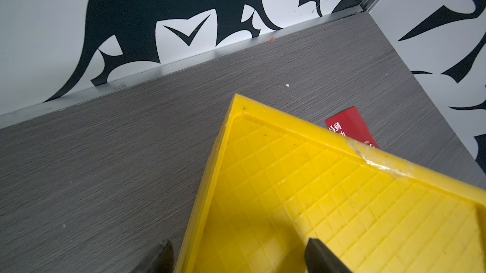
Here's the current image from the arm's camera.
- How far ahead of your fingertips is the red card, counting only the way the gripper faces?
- 13.0 in
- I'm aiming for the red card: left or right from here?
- right
